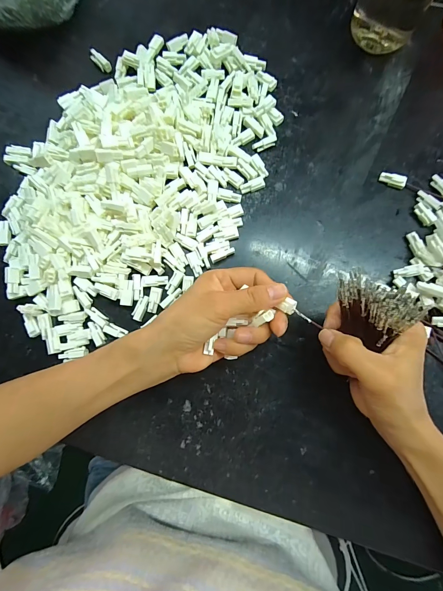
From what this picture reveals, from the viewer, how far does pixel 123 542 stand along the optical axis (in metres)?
0.23

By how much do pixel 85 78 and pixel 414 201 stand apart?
0.38m

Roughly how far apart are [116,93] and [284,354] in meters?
0.32

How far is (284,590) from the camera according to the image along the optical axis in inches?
9.00

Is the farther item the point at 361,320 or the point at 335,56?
the point at 335,56

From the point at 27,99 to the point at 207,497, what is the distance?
484 millimetres

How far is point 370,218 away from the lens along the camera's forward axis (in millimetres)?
301

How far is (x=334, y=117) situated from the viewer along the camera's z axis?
316 mm

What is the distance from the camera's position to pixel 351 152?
311 millimetres

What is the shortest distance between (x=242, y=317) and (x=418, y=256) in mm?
189

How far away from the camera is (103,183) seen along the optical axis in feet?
0.93

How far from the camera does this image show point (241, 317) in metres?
0.24

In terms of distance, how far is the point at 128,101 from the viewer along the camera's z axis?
0.29 meters

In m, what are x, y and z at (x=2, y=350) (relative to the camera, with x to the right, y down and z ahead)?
(-0.216, 0.054, 0.288)

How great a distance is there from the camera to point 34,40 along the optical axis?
0.33 meters

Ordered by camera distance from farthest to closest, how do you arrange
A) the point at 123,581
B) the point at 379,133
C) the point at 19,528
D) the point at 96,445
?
the point at 19,528 → the point at 379,133 → the point at 96,445 → the point at 123,581

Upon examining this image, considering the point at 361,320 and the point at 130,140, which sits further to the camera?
the point at 130,140

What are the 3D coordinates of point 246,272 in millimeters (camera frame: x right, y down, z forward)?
(22, -20, 252)

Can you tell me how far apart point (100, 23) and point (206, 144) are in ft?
0.68

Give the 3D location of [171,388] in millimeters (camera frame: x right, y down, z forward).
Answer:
(-48, 90, 280)

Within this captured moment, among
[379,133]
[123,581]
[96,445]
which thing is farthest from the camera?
[379,133]

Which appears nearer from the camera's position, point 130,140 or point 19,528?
point 130,140

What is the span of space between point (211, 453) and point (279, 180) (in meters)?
0.28
